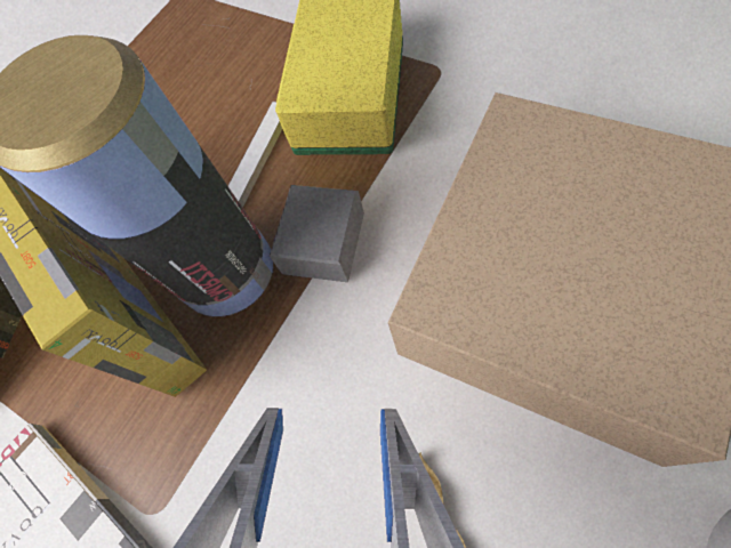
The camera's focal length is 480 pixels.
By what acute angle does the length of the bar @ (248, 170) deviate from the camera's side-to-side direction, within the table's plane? 71°.
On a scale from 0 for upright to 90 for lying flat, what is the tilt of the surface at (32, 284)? 90°.
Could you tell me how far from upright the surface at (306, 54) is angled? 90°.
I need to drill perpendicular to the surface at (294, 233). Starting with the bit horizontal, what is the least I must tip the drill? 90°.
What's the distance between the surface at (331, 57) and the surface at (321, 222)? 9.7 cm.
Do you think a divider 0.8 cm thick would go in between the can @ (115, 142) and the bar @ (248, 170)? Yes.
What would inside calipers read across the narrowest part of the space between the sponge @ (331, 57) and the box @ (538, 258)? 5.1 cm.
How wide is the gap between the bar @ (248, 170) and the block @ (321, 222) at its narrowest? 3.5 cm.
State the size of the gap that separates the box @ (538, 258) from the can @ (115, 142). 7.7 cm.
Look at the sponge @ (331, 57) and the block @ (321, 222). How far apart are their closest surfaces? 3.6 cm.
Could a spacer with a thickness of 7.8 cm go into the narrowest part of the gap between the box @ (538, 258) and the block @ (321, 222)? No.
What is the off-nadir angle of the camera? 26°.
